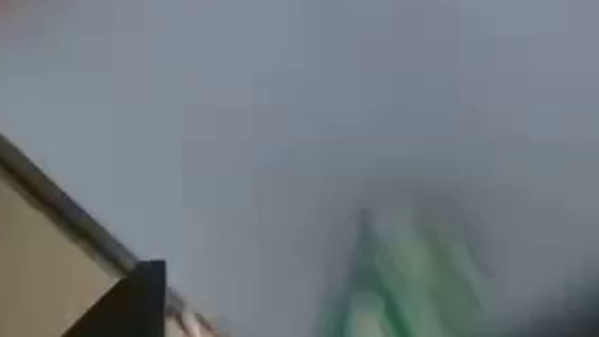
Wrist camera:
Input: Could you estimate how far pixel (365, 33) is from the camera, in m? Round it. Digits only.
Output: 0.29
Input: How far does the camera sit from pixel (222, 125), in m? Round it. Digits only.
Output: 0.32
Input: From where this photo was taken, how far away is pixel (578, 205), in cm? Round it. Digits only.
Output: 29
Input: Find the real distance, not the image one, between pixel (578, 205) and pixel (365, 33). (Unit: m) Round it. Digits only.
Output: 0.12
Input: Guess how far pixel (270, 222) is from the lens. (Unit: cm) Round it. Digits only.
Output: 34
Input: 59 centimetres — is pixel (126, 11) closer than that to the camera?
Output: yes
